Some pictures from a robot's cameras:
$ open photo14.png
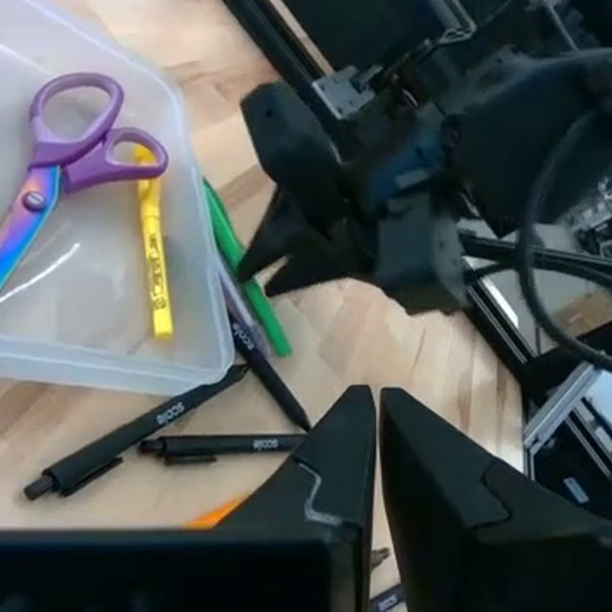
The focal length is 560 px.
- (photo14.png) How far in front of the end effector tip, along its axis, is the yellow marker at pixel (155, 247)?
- Looks like 8.4 inches.
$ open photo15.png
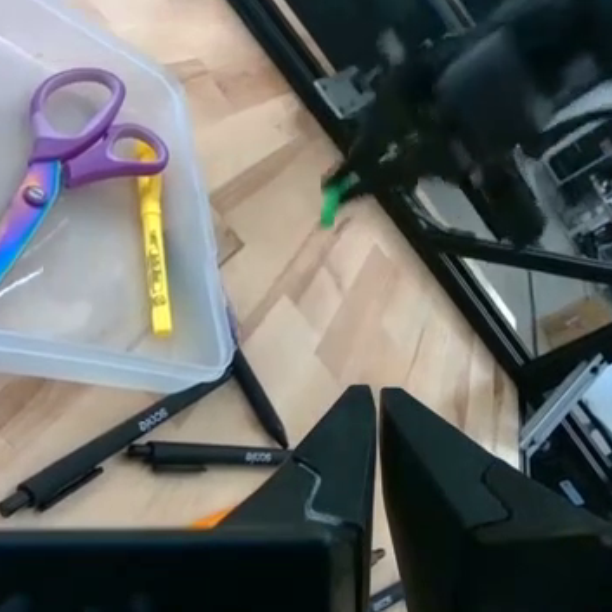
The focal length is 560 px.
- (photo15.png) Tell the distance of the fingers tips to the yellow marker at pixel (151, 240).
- approx 9.6 inches
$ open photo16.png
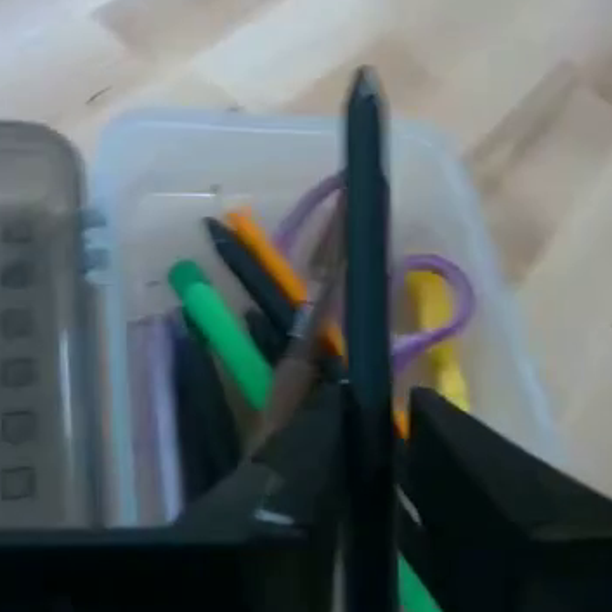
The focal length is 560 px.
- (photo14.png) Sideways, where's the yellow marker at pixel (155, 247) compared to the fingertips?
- 4.2 inches to the left, more or less.
